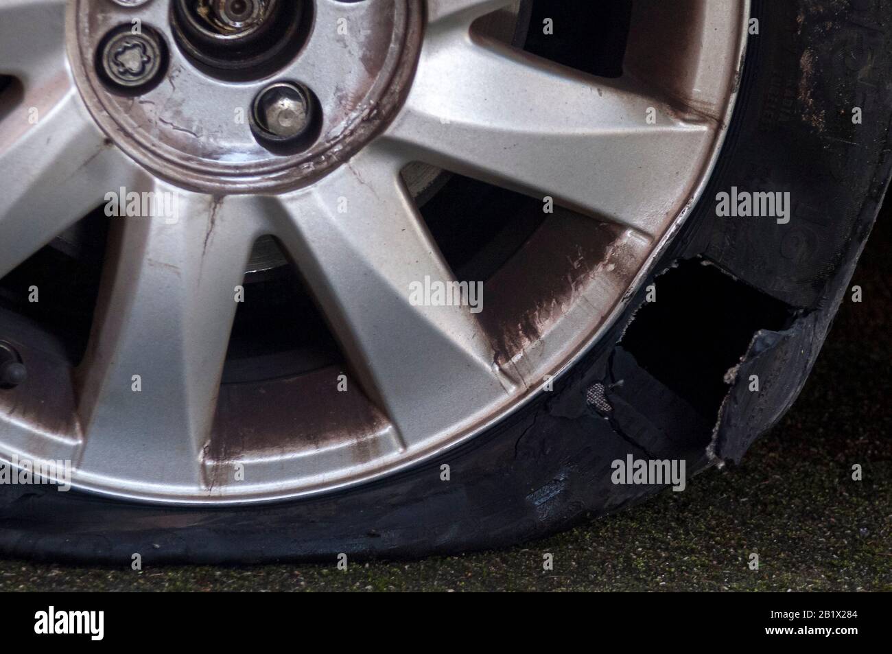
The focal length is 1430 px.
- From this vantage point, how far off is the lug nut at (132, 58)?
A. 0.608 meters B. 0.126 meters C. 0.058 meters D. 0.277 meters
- A
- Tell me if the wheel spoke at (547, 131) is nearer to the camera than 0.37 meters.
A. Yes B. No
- B
